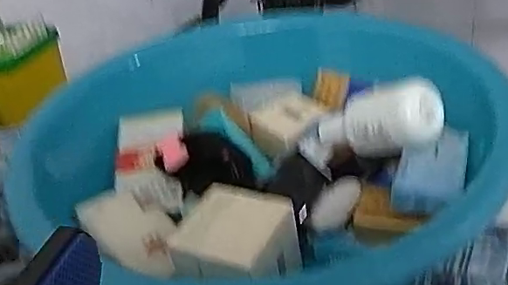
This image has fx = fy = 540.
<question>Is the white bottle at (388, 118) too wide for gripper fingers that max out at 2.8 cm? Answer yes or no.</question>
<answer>yes</answer>
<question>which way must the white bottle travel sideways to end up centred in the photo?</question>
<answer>left</answer>
